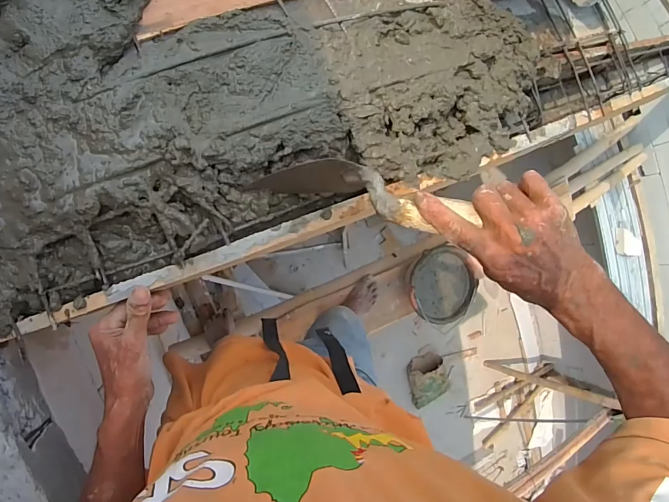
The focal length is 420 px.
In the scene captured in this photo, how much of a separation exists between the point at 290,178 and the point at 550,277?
26.5 cm

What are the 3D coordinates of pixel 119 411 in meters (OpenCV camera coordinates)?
(-0.196, 0.159, 0.339)

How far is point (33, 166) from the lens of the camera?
32.0cm

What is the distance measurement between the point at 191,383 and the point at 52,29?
46.5 centimetres

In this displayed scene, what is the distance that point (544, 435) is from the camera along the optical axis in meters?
4.673

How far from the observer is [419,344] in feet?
12.430

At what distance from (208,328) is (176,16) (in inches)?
43.64

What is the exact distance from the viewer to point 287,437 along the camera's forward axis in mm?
303

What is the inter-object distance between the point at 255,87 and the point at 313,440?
330 mm

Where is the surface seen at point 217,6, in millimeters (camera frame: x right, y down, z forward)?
(-115, -271, 390)

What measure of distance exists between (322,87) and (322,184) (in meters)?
0.099

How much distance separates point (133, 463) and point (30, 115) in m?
0.375

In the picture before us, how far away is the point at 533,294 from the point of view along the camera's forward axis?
30.3 centimetres

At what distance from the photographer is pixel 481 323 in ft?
12.972

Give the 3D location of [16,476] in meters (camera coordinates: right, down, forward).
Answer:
(-0.326, 0.264, 0.309)

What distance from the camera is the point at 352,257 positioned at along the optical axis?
3.426m

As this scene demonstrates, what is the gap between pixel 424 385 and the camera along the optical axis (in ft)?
11.511

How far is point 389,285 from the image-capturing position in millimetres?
1435
